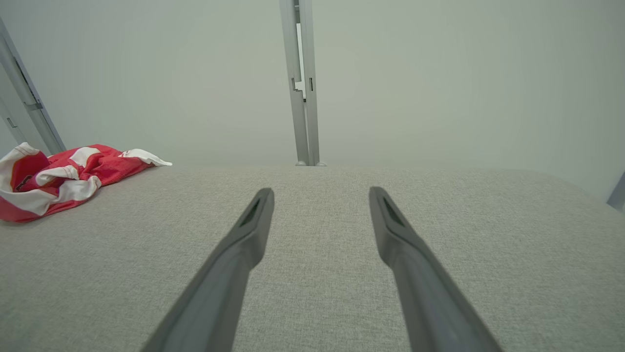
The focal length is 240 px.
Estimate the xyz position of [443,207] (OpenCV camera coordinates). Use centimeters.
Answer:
(18.0, 4.4, 32.6)

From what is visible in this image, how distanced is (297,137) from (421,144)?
0.376 meters

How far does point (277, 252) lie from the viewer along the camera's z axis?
26.7 centimetres

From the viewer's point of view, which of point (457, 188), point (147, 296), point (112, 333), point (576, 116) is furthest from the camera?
point (576, 116)

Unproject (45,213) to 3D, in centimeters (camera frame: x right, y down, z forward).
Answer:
(-43.7, 6.3, 37.2)

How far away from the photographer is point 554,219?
0.964 ft

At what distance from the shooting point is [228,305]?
6.4 cm

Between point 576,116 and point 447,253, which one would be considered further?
point 576,116

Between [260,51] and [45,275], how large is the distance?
2.106ft

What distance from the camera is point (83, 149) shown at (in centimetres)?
47.0

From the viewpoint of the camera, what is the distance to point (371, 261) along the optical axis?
0.815ft

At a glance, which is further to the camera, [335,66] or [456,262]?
[335,66]

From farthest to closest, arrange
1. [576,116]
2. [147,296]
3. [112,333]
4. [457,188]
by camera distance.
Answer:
[576,116] → [457,188] → [147,296] → [112,333]

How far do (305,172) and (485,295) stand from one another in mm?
315

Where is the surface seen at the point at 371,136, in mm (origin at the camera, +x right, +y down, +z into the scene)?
(179, -116, 722)

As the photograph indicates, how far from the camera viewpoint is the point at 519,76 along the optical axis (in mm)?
587

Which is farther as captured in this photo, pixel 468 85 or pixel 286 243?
pixel 468 85

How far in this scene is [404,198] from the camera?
349 mm

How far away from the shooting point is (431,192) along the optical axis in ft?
1.192

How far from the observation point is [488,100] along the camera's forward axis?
623mm

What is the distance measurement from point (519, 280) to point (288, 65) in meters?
0.669

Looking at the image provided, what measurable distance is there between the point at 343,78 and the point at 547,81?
518 millimetres

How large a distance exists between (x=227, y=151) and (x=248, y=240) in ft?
2.665
